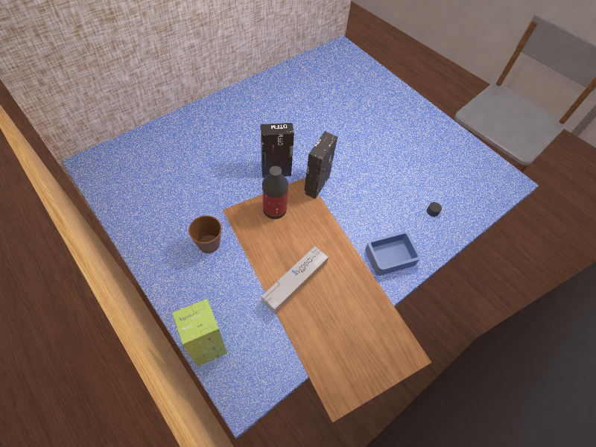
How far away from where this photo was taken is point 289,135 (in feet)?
3.427

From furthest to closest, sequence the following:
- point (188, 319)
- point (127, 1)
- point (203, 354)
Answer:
1. point (127, 1)
2. point (203, 354)
3. point (188, 319)

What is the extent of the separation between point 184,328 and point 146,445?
1.167 m

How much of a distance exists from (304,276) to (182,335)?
343 mm

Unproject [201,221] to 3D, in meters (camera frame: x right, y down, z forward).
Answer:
(-0.246, -0.005, 1.022)

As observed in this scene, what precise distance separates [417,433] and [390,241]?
1.716 feet

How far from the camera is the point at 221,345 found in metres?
0.845

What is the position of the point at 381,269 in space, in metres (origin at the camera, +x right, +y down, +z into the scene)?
(0.211, 0.115, 1.007)

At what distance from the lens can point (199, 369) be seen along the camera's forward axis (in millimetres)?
892

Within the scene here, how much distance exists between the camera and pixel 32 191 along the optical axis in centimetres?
220.2

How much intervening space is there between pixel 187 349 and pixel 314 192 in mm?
554

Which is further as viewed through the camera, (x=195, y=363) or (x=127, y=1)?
(x=127, y=1)

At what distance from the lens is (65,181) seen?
224.9cm

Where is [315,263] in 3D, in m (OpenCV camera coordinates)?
(0.044, 0.100, 1.006)

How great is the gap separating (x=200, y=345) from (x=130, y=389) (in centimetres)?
116.2

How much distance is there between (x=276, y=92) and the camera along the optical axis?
1.381 meters

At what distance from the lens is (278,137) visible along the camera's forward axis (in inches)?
41.19

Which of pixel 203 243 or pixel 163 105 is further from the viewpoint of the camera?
pixel 163 105

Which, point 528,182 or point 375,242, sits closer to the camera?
point 375,242

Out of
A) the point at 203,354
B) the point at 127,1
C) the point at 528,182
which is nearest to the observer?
the point at 203,354

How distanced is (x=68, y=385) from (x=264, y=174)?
1.321 metres

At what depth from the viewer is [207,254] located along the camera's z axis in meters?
1.041

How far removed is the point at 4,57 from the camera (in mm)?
895
